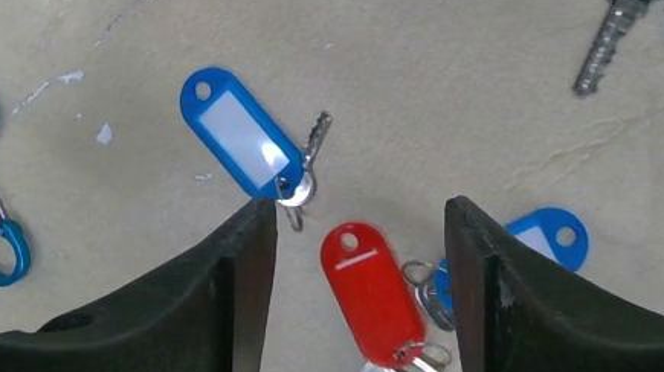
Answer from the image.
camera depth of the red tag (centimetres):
18.8
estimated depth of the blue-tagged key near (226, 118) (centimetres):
19.0
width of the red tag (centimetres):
2.2
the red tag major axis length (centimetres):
4.9
